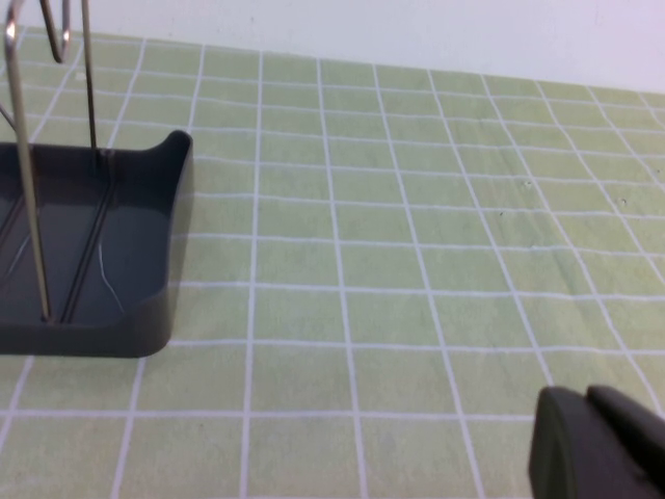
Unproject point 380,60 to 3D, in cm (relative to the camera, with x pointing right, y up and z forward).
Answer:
(4.5, 18.0, 56.4)

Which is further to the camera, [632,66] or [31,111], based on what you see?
[632,66]

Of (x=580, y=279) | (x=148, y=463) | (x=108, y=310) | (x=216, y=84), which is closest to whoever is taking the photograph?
(x=148, y=463)

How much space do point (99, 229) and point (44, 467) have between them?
0.147 metres

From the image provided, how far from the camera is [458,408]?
30.8 centimetres

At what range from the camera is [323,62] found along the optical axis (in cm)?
55.4

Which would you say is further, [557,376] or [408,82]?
[408,82]

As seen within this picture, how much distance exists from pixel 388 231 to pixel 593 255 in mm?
136

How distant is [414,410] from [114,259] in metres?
0.179

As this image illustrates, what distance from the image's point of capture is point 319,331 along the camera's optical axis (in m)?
0.330

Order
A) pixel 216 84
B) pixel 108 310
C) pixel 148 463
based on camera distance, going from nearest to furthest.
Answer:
pixel 148 463, pixel 108 310, pixel 216 84

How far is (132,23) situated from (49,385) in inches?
13.96

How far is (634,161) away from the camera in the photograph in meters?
0.510

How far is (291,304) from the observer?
1.117ft

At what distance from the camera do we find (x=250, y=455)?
27.3 centimetres

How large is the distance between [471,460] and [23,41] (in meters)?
0.460

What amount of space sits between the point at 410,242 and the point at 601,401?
0.290 meters

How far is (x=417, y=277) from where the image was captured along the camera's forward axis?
14.64 inches

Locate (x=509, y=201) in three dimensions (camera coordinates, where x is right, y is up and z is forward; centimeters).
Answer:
(12.6, 4.3, 44.4)

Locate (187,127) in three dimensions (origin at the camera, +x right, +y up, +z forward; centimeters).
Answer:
(-10.2, 9.7, 45.0)

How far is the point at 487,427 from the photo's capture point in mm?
302

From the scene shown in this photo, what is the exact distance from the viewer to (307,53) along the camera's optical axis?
0.555 m
